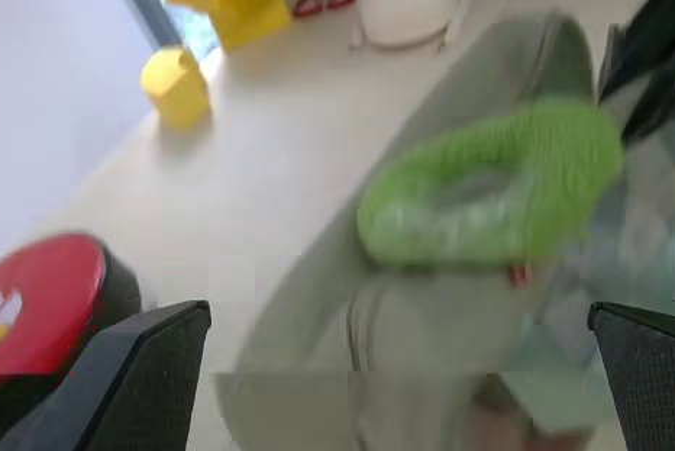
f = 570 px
What's the distance to the green plush keychain from the camera position?
A) 15.3 cm B) 29.4 cm
A
Please tell me how long the green plush keychain is.
A) 3.9 cm B) 2.0 cm C) 1.0 cm D) 7.5 cm
D
